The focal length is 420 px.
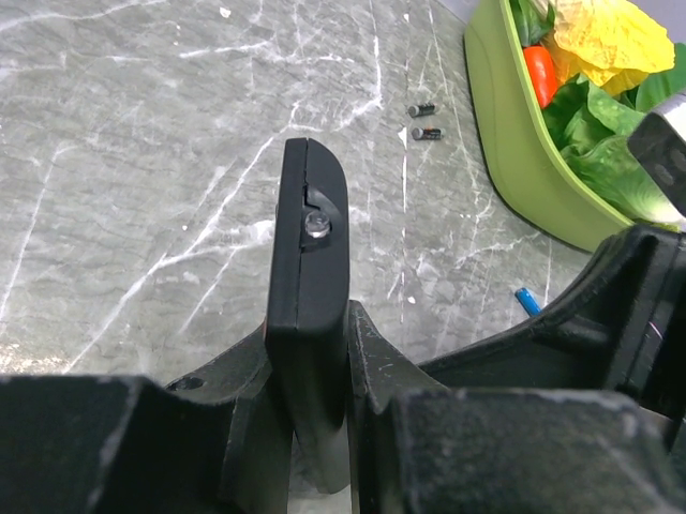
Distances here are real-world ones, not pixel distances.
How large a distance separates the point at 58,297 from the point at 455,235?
295 millimetres

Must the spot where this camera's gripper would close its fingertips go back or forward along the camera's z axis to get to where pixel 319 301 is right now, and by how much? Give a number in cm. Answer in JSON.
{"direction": "back", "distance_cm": 8.0}

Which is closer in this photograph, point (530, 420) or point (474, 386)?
point (530, 420)

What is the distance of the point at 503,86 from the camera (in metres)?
0.429

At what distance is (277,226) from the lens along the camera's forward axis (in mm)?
76

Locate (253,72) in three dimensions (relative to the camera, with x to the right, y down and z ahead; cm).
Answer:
(-6.5, -13.8, 30.7)

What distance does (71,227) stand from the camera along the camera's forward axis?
0.651ft

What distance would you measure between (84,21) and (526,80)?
0.360 metres

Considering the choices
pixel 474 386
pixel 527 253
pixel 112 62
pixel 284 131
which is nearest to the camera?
pixel 474 386

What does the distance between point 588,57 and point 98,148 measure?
1.488 ft

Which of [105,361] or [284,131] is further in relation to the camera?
[284,131]

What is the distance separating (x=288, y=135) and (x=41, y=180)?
15.7 cm

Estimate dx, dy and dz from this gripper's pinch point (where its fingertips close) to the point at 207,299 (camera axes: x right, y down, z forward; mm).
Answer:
(-65, 3, 73)

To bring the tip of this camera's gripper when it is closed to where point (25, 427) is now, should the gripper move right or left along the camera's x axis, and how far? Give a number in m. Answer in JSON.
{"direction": "left", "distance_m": 0.019}

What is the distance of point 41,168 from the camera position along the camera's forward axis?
0.201 m

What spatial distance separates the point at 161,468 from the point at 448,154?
42.1cm

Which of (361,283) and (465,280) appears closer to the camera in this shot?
(361,283)

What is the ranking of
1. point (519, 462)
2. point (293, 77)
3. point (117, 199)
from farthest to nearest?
point (293, 77) → point (117, 199) → point (519, 462)

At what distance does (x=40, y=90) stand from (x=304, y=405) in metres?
0.253

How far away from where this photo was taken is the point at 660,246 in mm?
123

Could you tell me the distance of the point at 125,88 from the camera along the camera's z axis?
24.3cm

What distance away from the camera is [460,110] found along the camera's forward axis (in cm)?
46.6

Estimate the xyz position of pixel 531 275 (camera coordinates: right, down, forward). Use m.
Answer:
(0.189, 0.016, 0.417)

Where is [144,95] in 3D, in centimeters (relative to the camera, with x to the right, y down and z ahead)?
(-11.8, -9.8, 24.8)

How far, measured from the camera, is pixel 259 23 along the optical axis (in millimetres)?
333

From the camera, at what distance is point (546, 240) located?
1.518ft

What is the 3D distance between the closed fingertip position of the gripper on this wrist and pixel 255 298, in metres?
0.099
